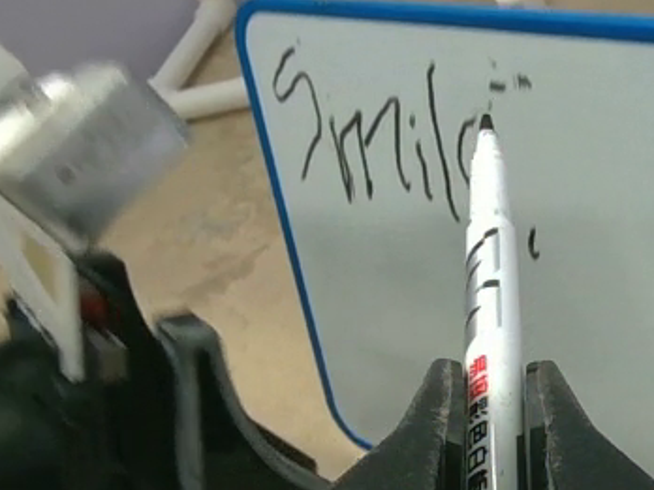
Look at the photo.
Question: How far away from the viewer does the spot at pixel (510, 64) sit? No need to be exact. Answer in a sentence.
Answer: That's 24 centimetres.

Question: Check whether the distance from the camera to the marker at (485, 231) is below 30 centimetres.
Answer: yes

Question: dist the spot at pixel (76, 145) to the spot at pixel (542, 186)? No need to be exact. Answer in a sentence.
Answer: That's roughly 13 centimetres.

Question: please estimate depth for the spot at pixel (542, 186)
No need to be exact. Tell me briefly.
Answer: Somewhere near 25 centimetres.

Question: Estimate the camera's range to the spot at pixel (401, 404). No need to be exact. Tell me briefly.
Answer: Depth: 35 centimetres.

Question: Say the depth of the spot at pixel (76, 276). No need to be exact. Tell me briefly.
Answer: Roughly 22 centimetres.

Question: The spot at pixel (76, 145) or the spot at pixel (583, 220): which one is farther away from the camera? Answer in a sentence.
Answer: The more distant is the spot at pixel (583, 220).

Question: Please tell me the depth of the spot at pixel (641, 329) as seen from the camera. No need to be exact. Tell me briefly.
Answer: Roughly 24 centimetres from the viewpoint.

